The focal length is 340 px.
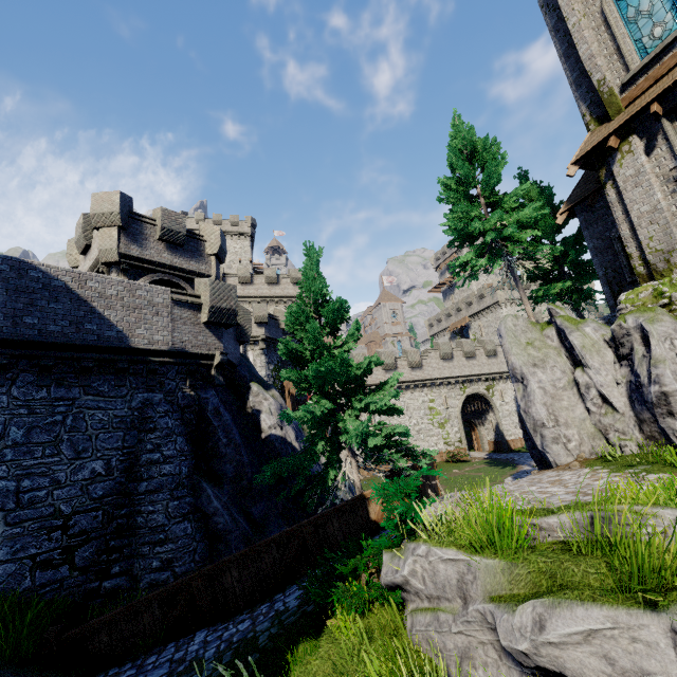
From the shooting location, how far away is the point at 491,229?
56.7 feet

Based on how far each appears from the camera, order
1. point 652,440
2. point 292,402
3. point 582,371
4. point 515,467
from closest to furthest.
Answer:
1. point 652,440
2. point 582,371
3. point 515,467
4. point 292,402

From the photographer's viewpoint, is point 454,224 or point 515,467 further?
point 515,467

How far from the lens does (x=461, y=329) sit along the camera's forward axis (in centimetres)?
6219

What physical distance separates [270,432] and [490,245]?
47.3 feet

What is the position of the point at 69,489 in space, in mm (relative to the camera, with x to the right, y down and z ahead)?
(-7984, 4471, 10039)

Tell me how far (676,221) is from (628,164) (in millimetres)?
2694

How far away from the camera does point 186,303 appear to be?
545 inches

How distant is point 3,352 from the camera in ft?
31.0

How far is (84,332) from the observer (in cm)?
1092

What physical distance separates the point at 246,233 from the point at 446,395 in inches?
1535

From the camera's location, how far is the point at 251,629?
6.94 m

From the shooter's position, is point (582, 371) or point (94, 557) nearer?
point (94, 557)

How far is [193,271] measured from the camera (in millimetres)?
19047

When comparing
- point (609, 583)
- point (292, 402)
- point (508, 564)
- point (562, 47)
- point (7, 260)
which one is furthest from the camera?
point (292, 402)

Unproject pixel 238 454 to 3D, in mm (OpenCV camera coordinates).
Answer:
(-3807, 4411, 12891)

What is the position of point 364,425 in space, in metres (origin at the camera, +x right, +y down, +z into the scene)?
(0.73, 2.47, 9.57)

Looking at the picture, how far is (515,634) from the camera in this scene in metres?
3.31

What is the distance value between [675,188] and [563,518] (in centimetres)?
1278

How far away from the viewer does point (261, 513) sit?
1231cm

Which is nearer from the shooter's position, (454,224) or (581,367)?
(581,367)

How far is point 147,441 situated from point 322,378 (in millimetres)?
6346

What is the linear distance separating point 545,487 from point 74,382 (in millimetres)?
14197
